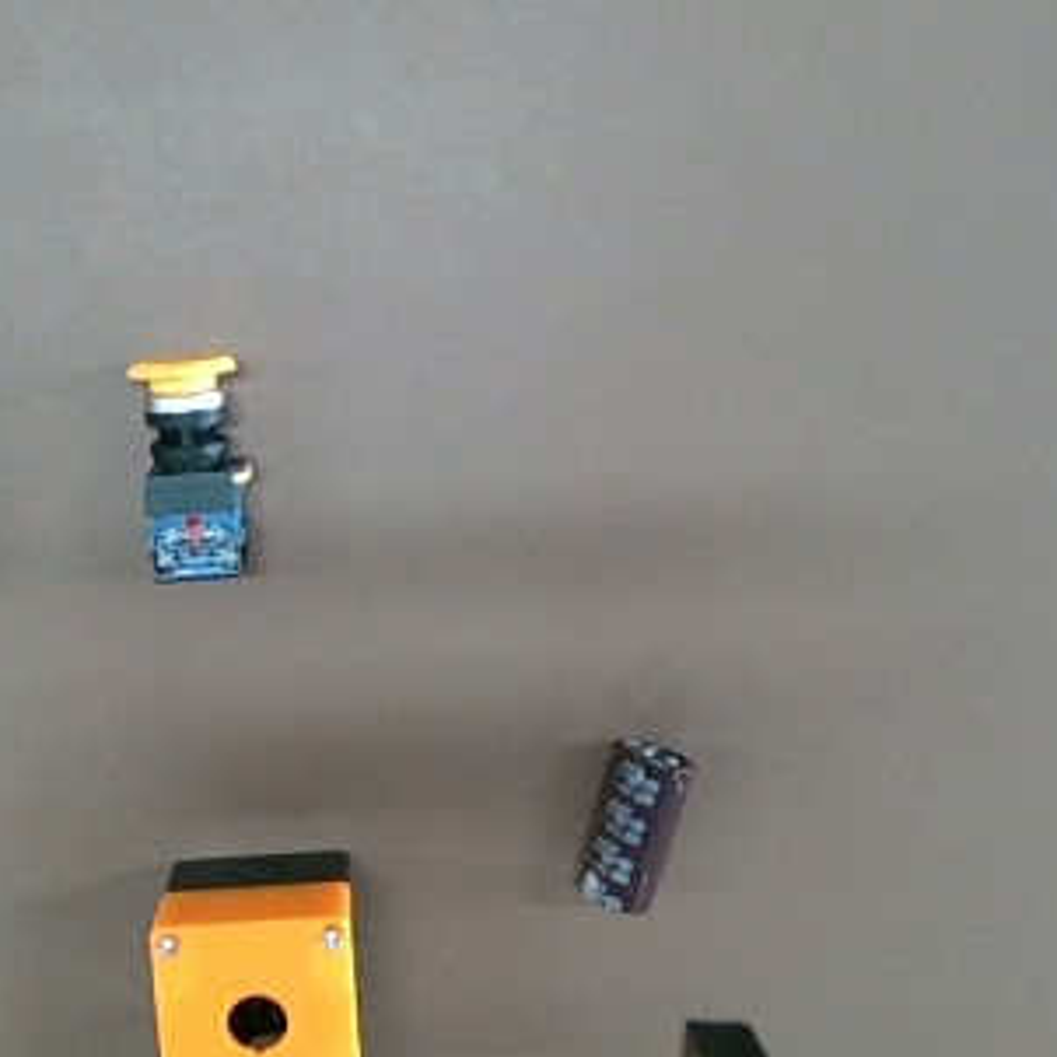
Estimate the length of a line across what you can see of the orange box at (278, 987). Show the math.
Physical size ≈ 7.1 cm
Edge pixels: (154, 995), (353, 983)
Size in pixels = sqrt((353 - 154)^2 + (995 - 983)^2) = 199 px
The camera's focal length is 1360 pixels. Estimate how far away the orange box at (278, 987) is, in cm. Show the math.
Depth = focal length * physical size / size in pixels = 1360 * 7.1 / 199 = 48.5 cm
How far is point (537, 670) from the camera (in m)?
0.528
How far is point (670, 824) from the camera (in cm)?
51.1
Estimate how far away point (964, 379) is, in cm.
51.0
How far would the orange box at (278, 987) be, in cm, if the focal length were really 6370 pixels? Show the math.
Depth = focal length * physical size / size in pixels = 6370 * 7.1 / 199 = 227.3 cm
